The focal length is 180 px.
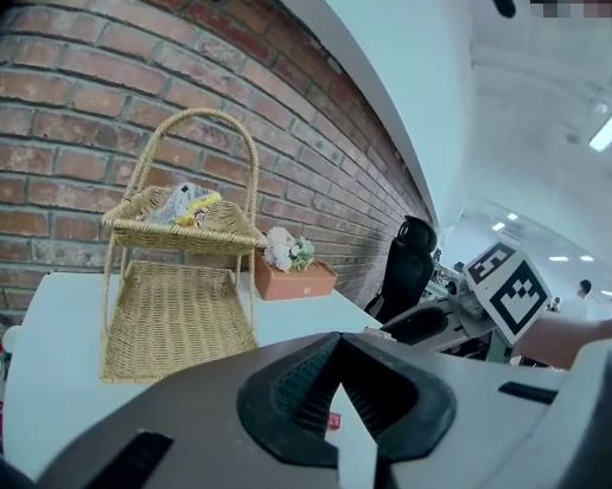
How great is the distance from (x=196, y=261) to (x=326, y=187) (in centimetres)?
47.4

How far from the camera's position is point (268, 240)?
488 millimetres

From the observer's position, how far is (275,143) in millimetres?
439

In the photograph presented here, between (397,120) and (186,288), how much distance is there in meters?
0.81

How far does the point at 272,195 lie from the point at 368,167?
0.48 m

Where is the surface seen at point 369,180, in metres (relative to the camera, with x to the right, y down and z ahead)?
(0.292, -0.306, 0.777)

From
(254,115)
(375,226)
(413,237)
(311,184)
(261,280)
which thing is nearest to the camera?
(254,115)

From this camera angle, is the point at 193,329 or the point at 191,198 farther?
the point at 193,329

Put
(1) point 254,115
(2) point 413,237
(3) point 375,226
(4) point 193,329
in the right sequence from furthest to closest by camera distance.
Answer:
(3) point 375,226, (2) point 413,237, (1) point 254,115, (4) point 193,329

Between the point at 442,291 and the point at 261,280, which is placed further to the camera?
the point at 442,291

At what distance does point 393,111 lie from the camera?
47.9cm

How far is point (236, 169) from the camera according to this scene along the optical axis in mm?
410

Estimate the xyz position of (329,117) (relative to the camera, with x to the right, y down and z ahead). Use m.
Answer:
(0.061, -0.400, 0.491)

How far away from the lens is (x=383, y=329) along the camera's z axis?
0.20 metres

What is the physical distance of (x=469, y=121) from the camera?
3.709 feet

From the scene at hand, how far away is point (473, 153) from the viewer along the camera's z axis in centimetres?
180.7

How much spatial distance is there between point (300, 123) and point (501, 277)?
0.54 m

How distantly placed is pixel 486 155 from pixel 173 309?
3500 millimetres

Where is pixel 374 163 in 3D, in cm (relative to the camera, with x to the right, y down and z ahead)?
(30.4, -37.6, 74.0)

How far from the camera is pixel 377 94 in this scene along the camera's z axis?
0.43m

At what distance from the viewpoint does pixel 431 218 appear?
1988 mm

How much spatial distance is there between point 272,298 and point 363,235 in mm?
678

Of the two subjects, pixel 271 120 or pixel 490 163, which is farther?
pixel 490 163
